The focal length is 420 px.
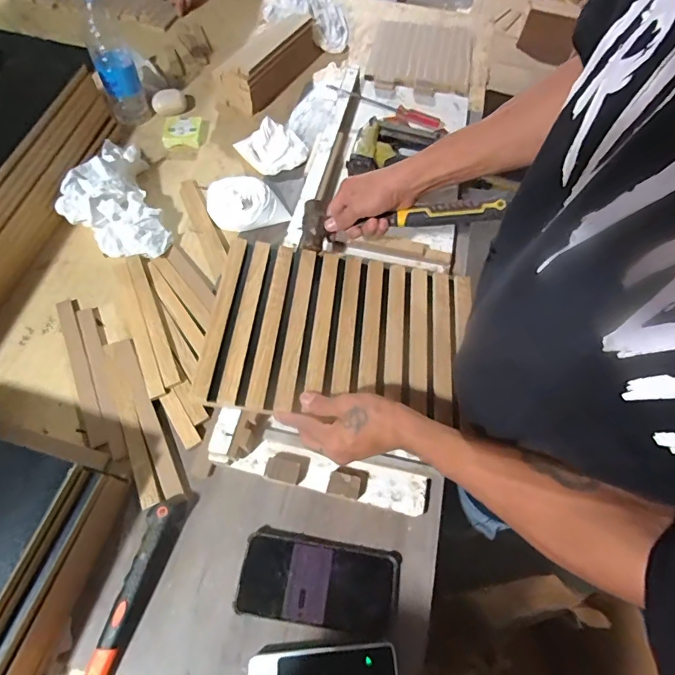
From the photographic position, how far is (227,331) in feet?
1.69

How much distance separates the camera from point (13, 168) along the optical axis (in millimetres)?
597

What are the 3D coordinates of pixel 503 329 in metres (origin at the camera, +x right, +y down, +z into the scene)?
(0.135, -0.007, 0.342)

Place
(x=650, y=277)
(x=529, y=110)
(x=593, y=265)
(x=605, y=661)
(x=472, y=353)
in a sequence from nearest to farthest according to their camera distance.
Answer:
(x=650, y=277) < (x=593, y=265) < (x=472, y=353) < (x=529, y=110) < (x=605, y=661)

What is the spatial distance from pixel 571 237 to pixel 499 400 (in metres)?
0.17

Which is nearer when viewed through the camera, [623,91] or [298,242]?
[623,91]

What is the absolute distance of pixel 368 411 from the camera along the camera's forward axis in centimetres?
42.6

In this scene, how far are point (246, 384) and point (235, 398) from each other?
22mm

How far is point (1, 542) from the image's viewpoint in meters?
0.39

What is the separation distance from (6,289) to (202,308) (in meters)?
0.29

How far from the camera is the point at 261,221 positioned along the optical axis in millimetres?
673

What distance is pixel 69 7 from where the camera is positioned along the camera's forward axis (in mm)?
982

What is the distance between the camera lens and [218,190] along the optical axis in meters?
0.68

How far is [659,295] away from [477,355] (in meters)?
0.19

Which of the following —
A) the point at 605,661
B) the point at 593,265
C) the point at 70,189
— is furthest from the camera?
the point at 605,661

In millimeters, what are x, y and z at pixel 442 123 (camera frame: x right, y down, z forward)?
(197, -403, 792)

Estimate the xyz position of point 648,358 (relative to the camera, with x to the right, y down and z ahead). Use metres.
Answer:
(0.156, 0.011, 0.211)

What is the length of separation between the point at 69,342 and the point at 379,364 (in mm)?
427

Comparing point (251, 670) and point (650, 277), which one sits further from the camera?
point (251, 670)

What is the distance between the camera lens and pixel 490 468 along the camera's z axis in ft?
1.18

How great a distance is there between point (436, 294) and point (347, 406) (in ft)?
0.76

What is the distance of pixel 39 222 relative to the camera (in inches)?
25.38
